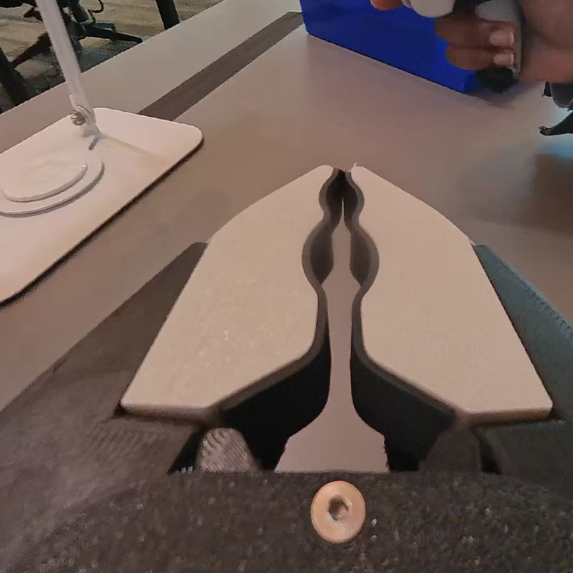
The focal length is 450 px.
(1) Need to know if the spot at (83,275) is further from the camera than the blue bin located at (366,29).
Solution: no
(2) Which is the closer of the two, the dark strip located at (217,64) or the spot at (225,269)? Reply in plain English.
Solution: I'd say the spot at (225,269).
(3) What is the distance between the camera and the spot at (484,0)? Reply in plain English.
Solution: Looks like 21.5 centimetres.
(4) Is the spot at (390,81) nearer to the camera than the spot at (551,85), or the other way round? Reply in plain English.
Solution: The spot at (551,85), it seems.
